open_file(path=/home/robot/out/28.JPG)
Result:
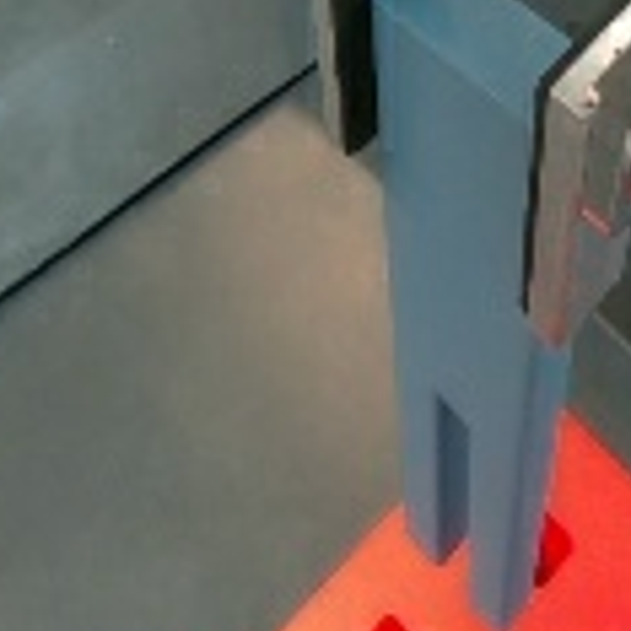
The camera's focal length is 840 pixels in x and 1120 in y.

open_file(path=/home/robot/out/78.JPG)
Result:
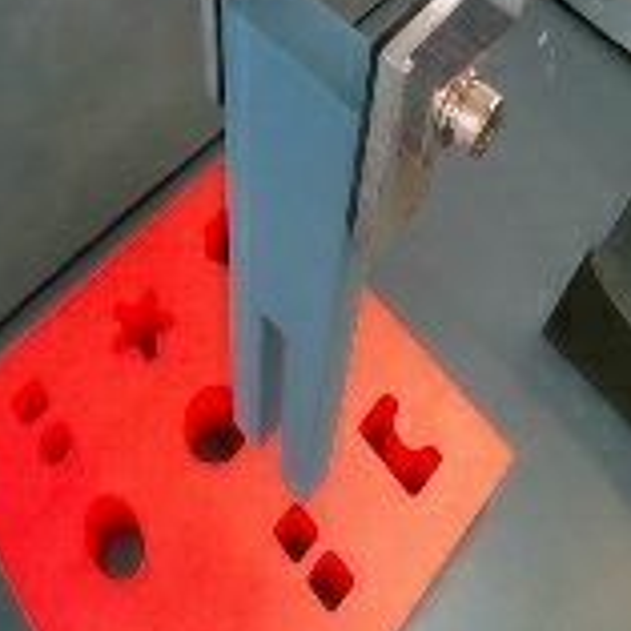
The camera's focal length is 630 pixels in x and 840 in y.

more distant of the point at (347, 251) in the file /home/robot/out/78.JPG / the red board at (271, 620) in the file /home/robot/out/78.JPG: red board at (271, 620) in the file /home/robot/out/78.JPG
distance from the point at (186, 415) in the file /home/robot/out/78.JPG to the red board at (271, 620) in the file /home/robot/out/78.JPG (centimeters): 9.4
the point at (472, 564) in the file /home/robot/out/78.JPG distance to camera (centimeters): 37.9
